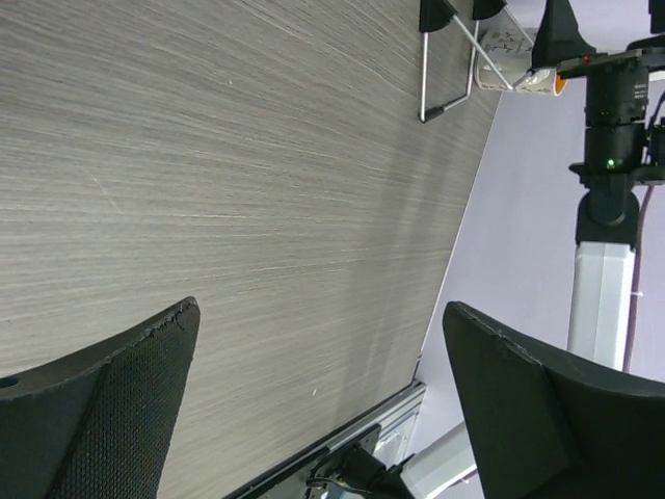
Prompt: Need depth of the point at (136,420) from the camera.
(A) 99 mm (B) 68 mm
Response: (A)

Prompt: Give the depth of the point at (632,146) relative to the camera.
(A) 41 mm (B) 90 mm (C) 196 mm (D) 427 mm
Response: (D)

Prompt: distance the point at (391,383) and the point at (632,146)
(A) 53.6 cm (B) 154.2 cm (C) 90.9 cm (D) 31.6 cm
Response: (A)

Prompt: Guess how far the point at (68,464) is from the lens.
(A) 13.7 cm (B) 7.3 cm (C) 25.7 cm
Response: (B)

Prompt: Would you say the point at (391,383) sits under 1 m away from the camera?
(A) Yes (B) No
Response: (A)

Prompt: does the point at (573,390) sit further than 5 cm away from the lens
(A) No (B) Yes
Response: (B)

